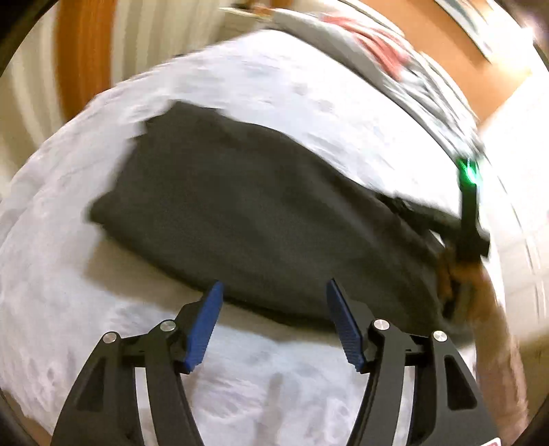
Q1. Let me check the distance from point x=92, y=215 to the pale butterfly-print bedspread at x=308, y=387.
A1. 21.8 centimetres.

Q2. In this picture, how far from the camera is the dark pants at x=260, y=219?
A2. 16.7 centimetres.

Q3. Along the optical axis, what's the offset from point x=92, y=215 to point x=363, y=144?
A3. 24.1 centimetres.

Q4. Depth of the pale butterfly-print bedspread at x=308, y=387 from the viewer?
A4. 14.1 centimetres.

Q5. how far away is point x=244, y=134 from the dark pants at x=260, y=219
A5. 8.6 centimetres.

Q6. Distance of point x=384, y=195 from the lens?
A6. 27.1 centimetres.

